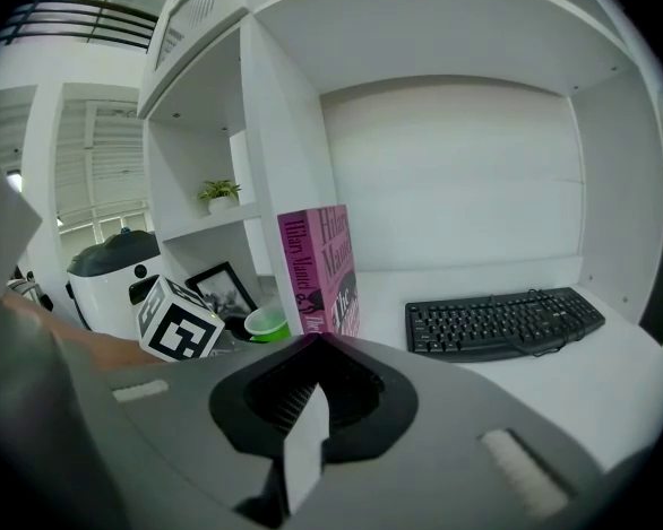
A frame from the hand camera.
is the surface at 410,344 behind the surface at 360,115 depth-wise
No
Which of the surface at 476,236 and the cup is at the front, depth-wise?
The cup is the nearer one.
